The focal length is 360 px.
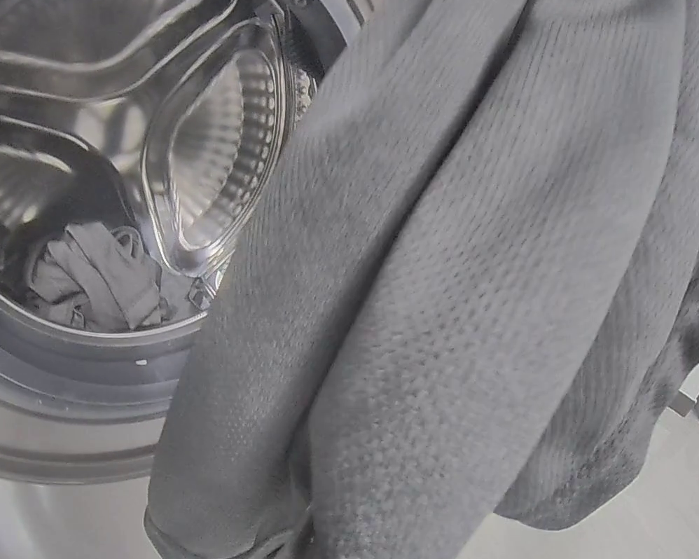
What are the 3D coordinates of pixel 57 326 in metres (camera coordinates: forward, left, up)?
(0.238, 0.229, -0.035)

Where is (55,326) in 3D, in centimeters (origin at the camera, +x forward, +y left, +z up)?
(23.7, 23.0, -3.5)

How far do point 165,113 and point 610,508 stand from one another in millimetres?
1165

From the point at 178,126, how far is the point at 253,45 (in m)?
0.159

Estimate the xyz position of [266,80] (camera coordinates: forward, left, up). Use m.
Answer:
(0.483, 0.120, 0.287)

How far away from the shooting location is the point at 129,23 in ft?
1.091

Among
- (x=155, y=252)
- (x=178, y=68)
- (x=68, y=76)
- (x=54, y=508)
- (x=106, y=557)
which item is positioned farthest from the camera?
(x=155, y=252)

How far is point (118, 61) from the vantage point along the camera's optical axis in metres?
0.339

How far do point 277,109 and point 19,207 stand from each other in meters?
0.366

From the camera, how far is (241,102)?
49.2 centimetres

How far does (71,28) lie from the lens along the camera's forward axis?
0.969 feet

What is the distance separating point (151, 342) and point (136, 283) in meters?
0.057

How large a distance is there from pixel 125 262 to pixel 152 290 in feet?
0.119

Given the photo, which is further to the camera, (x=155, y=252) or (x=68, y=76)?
(x=155, y=252)

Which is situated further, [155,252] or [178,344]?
[155,252]

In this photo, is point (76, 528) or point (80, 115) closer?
point (76, 528)

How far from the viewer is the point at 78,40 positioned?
0.305 meters

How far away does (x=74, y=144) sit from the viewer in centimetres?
35.0

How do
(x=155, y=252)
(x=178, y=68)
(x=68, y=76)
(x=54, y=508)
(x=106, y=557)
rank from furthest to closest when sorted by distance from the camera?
1. (x=155, y=252)
2. (x=178, y=68)
3. (x=68, y=76)
4. (x=106, y=557)
5. (x=54, y=508)

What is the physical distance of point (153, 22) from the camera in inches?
13.78

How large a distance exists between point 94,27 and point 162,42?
0.274 ft

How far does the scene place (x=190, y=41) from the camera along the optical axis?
15.23 inches

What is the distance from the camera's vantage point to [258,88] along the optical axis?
48.7 cm
